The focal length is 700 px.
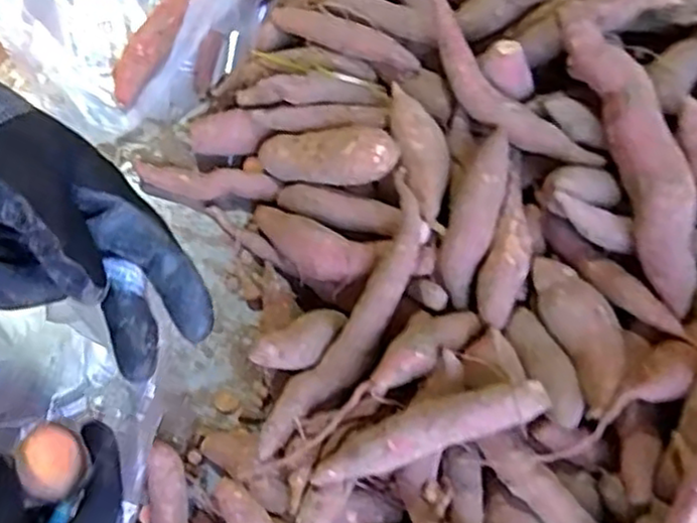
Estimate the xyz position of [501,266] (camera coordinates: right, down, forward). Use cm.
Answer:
(9.8, 0.5, 51.8)

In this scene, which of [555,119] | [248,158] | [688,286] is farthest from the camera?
[248,158]

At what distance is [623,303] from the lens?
0.50 metres

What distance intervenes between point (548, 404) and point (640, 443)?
0.07m

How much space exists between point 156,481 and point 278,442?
0.09 meters

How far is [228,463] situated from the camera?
1.619 feet

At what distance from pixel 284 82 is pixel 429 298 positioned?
0.20m

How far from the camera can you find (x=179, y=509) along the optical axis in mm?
475

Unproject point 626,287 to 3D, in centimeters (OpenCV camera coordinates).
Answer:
(17.1, 1.8, 50.5)

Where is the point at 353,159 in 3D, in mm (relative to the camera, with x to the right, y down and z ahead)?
(-1, -74, 533)

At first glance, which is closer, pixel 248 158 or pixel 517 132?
pixel 517 132

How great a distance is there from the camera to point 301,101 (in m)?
0.57

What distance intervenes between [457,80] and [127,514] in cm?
37.6

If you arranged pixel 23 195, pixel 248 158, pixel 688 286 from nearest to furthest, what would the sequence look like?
1. pixel 23 195
2. pixel 688 286
3. pixel 248 158

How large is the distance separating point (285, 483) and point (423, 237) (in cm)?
20.1

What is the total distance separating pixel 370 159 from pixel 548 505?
0.840ft

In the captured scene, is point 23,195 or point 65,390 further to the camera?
point 65,390

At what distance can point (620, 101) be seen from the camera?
1.675ft

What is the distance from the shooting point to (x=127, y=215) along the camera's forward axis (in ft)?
0.99

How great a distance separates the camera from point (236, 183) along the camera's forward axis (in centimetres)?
58.8

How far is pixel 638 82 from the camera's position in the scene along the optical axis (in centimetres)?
50.8

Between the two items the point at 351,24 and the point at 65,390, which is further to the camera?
the point at 351,24

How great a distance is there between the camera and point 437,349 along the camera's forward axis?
0.49m
